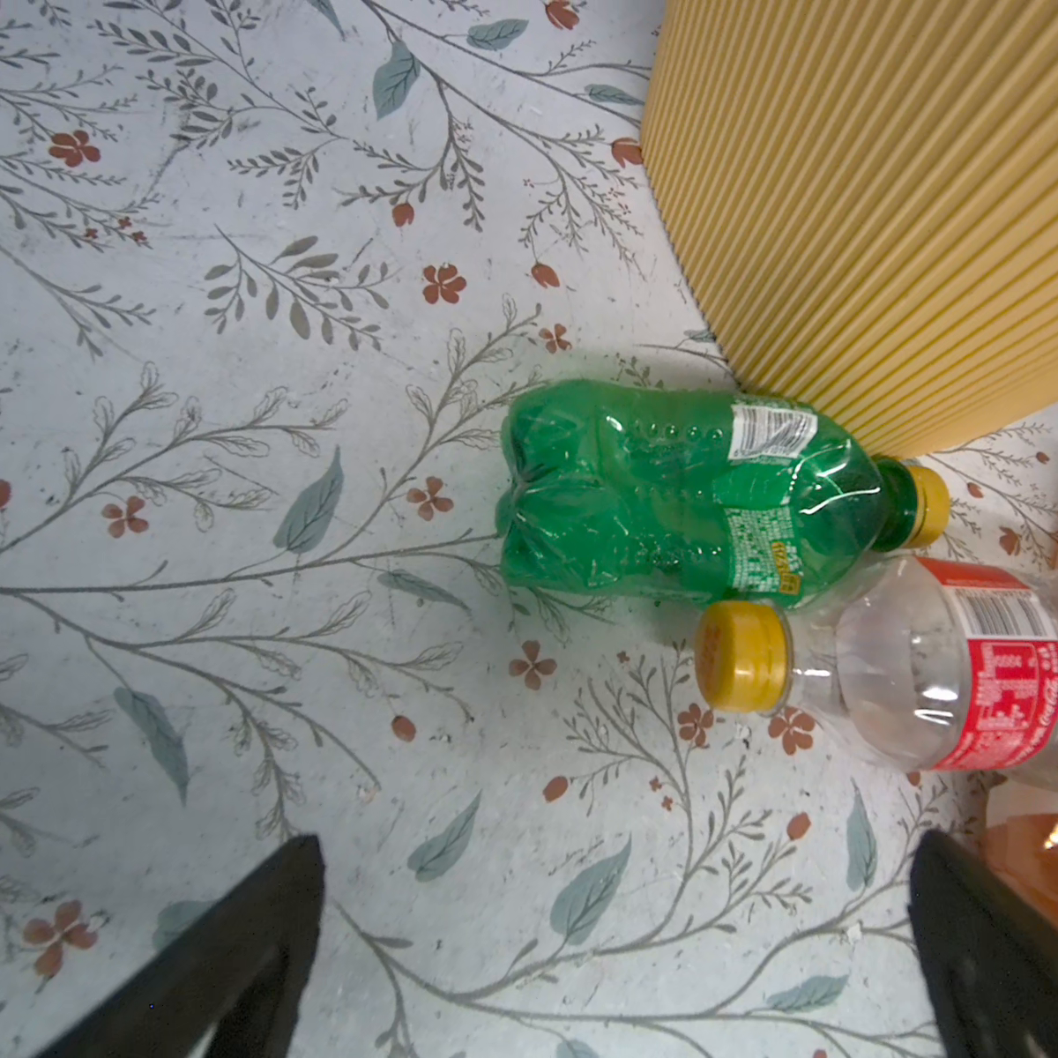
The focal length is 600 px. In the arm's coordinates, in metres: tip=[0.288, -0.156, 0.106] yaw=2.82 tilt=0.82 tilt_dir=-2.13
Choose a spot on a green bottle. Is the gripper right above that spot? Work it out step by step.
Green bottle: pixel (698, 494)
Where the gripper would land: (533, 810)
Gap right in the picture ≈ 0.044 m
Gap up in the picture ≈ 0.086 m
Picture right, in the arm's axes = (cos(yaw), sin(yaw)) = (cos(2.82), sin(2.82)) = (-0.949, 0.316)
Picture up, in the arm's axes = (-sin(yaw), cos(yaw)) = (-0.316, -0.949)
Move = gap right × picture right + gap up × picture up = 0.044 × (-0.949, 0.316) + 0.086 × (-0.316, -0.949) = (-0.069, -0.068) m
New position = tip + move = (0.288, -0.156) + (-0.069, -0.068) = (0.219, -0.224) m
Distance to move = √((-0.069)² + (-0.068)²) = 0.097 m
Lined up (within 0.02 m)? 0.097 ≥ 0.02, so no
